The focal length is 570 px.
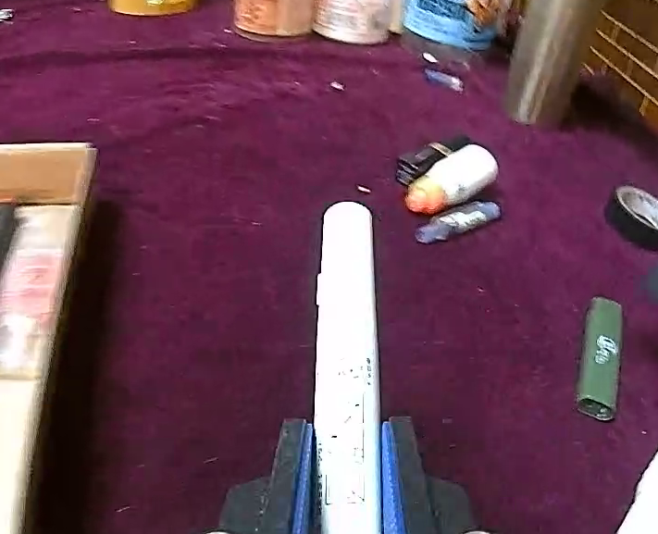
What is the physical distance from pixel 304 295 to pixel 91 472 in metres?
0.130

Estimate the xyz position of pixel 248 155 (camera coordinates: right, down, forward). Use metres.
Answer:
(-0.052, -0.072, 0.362)

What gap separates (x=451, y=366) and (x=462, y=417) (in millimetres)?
28

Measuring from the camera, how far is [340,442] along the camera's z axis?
0.107 meters

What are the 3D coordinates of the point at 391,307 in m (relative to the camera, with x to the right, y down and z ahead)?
(0.031, 0.020, 0.275)

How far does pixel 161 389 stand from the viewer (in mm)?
219

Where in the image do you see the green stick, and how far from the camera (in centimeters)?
[602,358], 25.4 centimeters

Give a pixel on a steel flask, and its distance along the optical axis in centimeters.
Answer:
[560,20], 41.1 centimeters

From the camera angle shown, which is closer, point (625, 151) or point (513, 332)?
point (513, 332)

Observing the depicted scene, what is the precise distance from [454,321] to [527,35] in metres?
0.298

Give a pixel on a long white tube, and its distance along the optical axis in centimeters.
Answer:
(349,372), 12.2 centimeters

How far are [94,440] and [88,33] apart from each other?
1.516 ft

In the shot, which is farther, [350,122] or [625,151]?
[625,151]

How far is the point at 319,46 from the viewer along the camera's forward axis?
20.85 inches

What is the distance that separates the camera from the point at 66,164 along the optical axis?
28.0 cm

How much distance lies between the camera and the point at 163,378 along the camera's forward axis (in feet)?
0.730

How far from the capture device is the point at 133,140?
1.173 ft

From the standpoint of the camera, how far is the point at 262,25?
51.9 centimetres

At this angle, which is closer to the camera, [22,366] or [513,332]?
[22,366]

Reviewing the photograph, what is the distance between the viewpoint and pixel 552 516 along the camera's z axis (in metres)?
0.196
